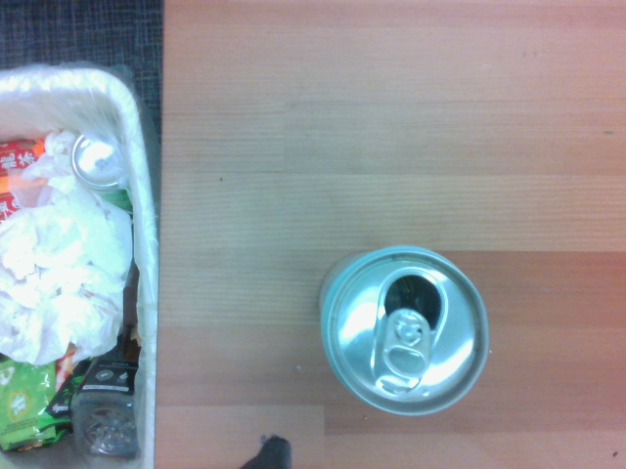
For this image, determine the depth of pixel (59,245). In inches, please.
Depth: 20.3 inches.
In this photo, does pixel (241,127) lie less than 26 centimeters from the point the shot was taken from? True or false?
False.
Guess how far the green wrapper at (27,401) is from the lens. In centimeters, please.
About 48.5 centimeters from the camera.
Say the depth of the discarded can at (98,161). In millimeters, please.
Close to 455 millimeters.
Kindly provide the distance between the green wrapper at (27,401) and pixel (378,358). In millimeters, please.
Somewhere around 397 millimeters.
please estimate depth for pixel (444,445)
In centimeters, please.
It's 33.4 centimeters away.
